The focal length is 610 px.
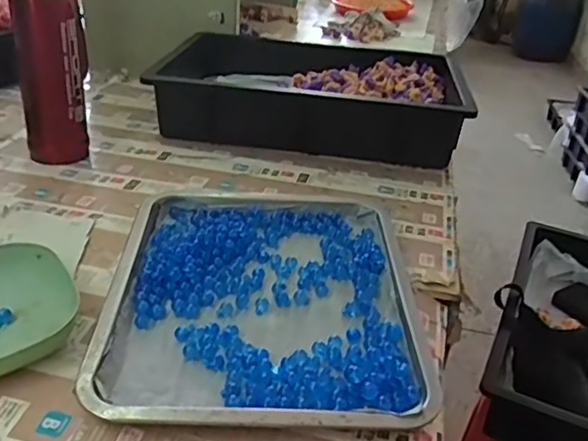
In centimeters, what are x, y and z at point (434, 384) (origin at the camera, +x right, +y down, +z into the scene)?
(10.5, 12.2, 45.6)

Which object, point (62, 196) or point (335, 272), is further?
point (62, 196)

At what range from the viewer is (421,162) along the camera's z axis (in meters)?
0.825

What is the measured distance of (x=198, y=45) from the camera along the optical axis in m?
1.052

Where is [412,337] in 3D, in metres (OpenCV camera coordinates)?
(0.096, 0.095, 0.497)

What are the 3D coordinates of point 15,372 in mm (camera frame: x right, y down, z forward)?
(-212, 116, 459)

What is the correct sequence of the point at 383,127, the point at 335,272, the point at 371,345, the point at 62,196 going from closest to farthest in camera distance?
the point at 371,345 → the point at 335,272 → the point at 62,196 → the point at 383,127

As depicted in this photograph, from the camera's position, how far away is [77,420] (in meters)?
0.425

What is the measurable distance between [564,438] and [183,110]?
0.621m

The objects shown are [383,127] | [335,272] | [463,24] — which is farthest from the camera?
[463,24]

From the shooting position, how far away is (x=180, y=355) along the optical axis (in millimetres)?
477

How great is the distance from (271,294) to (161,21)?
769 mm

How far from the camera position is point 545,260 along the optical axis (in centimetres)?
100.9

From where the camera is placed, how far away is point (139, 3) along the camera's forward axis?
1.124 metres

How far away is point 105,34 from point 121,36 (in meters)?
0.033

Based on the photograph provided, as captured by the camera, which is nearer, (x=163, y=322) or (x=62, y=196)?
(x=163, y=322)

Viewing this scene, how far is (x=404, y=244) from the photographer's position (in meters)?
0.643

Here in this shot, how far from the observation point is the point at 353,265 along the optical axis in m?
0.589

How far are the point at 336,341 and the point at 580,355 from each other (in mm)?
495

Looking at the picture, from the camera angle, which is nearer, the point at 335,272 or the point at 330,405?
the point at 330,405

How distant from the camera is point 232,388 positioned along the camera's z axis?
449 mm

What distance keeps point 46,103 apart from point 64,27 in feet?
0.314

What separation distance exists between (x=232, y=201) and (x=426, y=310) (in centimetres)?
23.7
